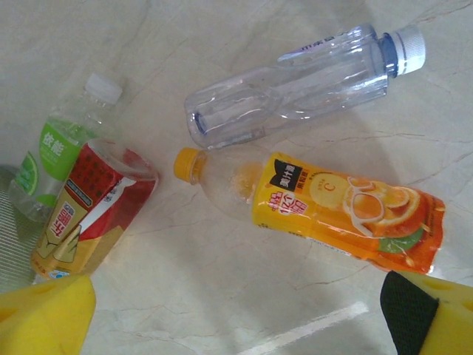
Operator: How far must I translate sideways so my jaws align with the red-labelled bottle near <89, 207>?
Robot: left 0.129 m
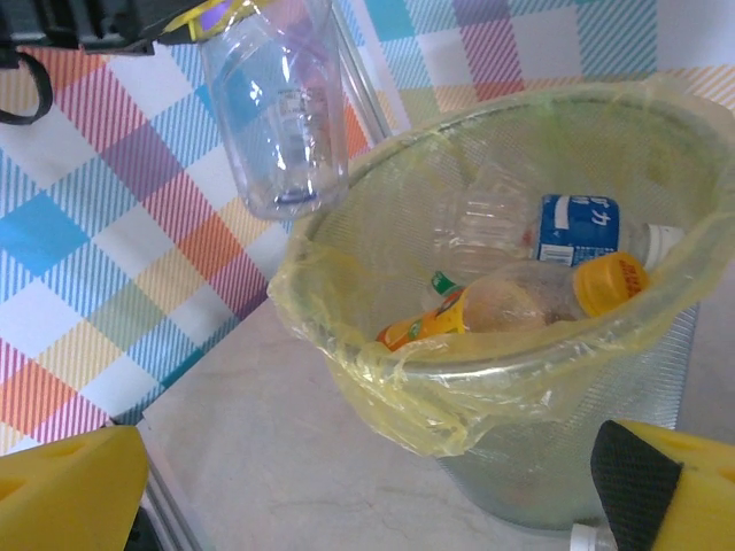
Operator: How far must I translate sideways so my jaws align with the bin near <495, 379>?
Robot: right 0.056 m
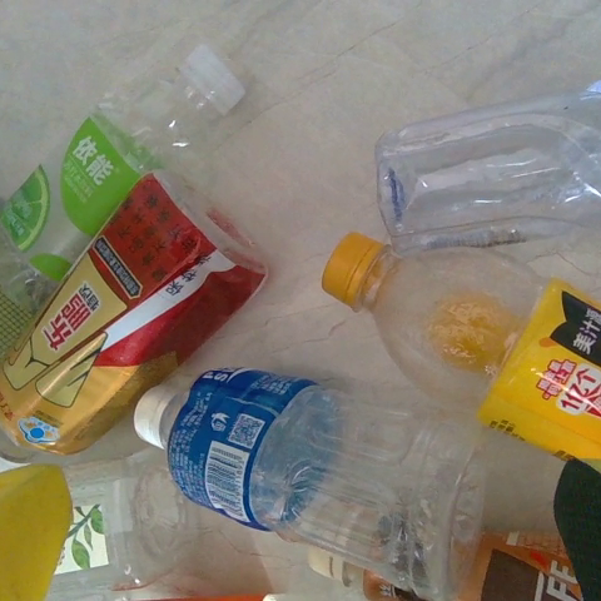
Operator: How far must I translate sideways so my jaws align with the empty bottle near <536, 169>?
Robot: right 0.087 m
